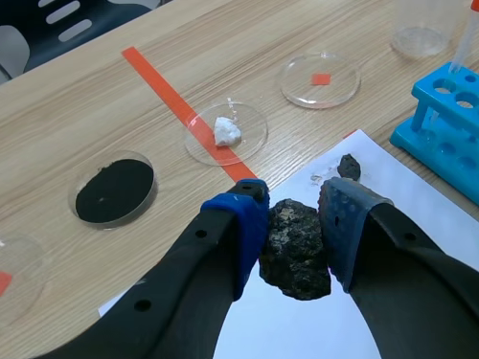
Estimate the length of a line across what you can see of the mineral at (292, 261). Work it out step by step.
Real size: about 3.8 cm
Edge pixels: (281, 200), (299, 299)
Size in the image = sqrt((299 - 281)^2 + (299 - 200)^2) = 101 px
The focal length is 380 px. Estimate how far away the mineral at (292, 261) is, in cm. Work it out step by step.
Depth = focal length * real size / size in the image = 380 * 3.8 / 101 = 14.3 cm
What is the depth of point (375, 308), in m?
0.109
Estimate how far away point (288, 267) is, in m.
0.134
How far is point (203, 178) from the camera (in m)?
0.378
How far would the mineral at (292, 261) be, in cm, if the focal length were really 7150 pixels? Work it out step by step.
Depth = focal length * real size / size in the image = 7150 * 3.8 / 101 = 269.0 cm
